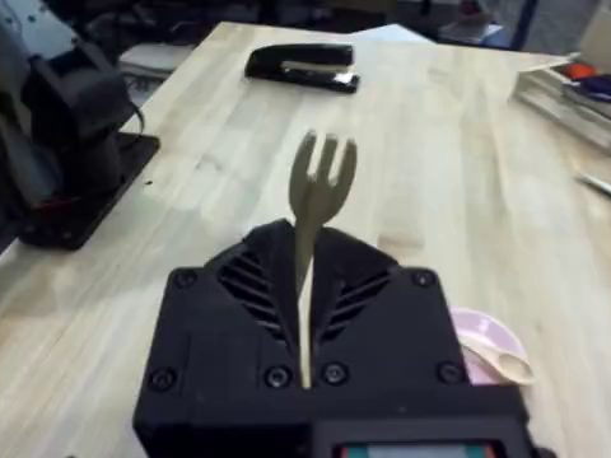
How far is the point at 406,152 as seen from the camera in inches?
23.66

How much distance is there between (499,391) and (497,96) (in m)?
0.71

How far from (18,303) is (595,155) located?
67.6 cm

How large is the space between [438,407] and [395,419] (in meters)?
0.01

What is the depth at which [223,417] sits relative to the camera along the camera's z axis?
0.11 m

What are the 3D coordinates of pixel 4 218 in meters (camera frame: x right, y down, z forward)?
(-0.995, -0.036, 1.528)

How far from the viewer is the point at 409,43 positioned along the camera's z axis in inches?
34.13

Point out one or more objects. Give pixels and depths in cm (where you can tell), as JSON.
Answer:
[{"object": "black stapler", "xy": [302, 64], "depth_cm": 69.9}, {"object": "fork", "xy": [321, 172]}, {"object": "pink plate", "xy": [485, 333], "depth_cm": 39.0}]

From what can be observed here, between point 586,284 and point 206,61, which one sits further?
point 206,61

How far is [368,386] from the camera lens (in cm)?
11.7

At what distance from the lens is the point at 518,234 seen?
1.605ft

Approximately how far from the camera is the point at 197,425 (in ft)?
0.35

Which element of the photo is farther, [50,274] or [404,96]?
[404,96]

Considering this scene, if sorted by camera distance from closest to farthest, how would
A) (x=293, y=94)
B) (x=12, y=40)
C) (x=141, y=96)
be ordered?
1. (x=12, y=40)
2. (x=293, y=94)
3. (x=141, y=96)

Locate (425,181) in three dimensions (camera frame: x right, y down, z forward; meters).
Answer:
(0.144, -0.057, 0.557)

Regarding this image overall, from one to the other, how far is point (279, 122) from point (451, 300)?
354 mm

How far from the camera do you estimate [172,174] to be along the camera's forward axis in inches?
21.80

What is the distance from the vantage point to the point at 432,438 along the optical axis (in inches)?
4.05
